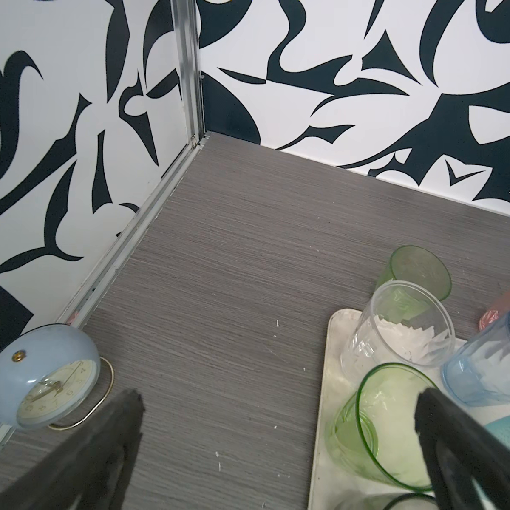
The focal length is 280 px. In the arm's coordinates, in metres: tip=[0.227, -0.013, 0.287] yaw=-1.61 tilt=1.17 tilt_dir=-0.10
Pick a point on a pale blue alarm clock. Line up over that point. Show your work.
Pale blue alarm clock: at (43, 384)
Where the gripper would land: (238, 470)
Gap right in the image ≈ -0.186 m
Gap up in the image ≈ 0.055 m
Image right, in the arm's axes = (cos(yaw), sin(yaw)) = (cos(-1.61), sin(-1.61)) = (-0.039, -0.999)
Image up, in the arm's axes = (-sin(yaw), cos(yaw)) = (0.999, -0.039)
Move = gap right × image right + gap up × image up = -0.186 × (-0.039, -0.999) + 0.055 × (0.999, -0.039) = (0.062, 0.184) m
Target = tip + move = (0.227, -0.013) + (0.062, 0.184) = (0.289, 0.171) m
Distance to move = √(0.062² + 0.184²) = 0.194 m
Lined up before moving (within 0.02 m)? 0.194 ≥ 0.02, so no
